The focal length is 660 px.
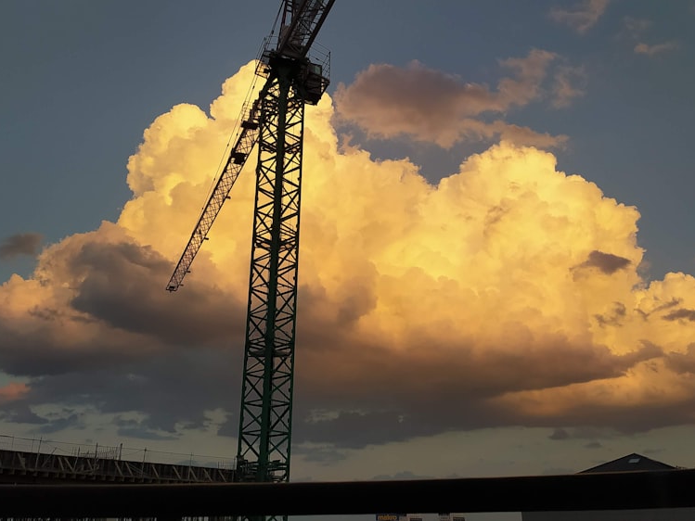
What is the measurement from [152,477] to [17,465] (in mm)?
11332

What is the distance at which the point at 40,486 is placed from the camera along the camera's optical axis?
4.21m

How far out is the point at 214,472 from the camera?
62622 mm

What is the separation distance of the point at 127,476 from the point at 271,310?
17.7 m

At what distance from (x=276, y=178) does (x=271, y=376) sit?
17868 mm

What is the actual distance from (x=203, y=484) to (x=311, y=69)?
62.2 meters

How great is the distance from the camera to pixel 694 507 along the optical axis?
123 inches

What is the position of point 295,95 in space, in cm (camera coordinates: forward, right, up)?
(6248, -488, 1557)

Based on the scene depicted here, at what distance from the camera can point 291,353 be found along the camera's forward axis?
53.5m

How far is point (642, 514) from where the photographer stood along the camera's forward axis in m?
3.17

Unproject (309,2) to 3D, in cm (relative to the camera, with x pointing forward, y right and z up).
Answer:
(6043, -346, 2351)

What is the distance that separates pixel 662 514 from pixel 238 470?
50.6 metres

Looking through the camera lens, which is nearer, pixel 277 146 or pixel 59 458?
pixel 59 458

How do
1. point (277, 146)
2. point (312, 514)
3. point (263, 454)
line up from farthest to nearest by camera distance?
point (277, 146) > point (263, 454) > point (312, 514)

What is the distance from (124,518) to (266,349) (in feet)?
162

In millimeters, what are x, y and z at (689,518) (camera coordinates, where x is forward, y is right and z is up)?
(3168, 1664, -1256)

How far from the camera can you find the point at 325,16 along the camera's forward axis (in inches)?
2367

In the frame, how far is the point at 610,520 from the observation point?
131 inches

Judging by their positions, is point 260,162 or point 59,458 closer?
point 59,458

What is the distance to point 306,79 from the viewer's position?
62.7 meters

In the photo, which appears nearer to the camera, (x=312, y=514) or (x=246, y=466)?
(x=312, y=514)

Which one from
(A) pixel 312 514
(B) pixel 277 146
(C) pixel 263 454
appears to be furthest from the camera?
(B) pixel 277 146

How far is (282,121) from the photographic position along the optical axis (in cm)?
6052
